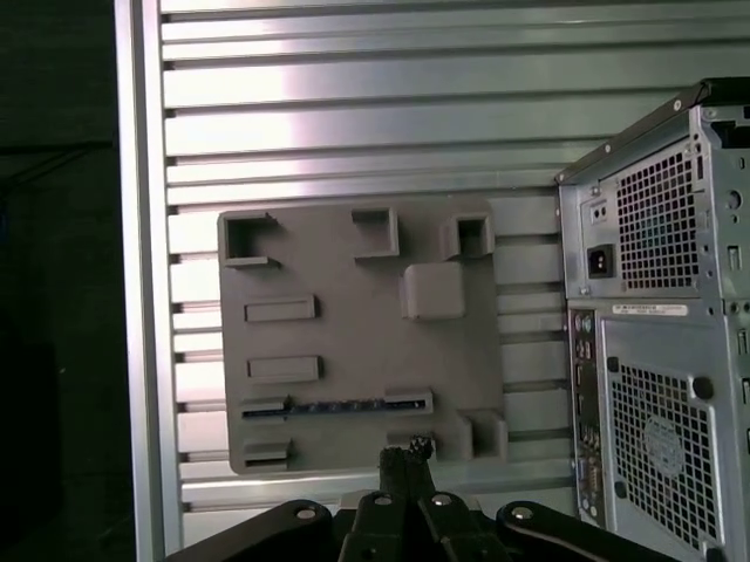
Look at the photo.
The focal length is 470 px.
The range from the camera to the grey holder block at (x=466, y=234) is 35.8 centimeters.
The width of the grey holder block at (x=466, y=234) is 4.0 centimeters.
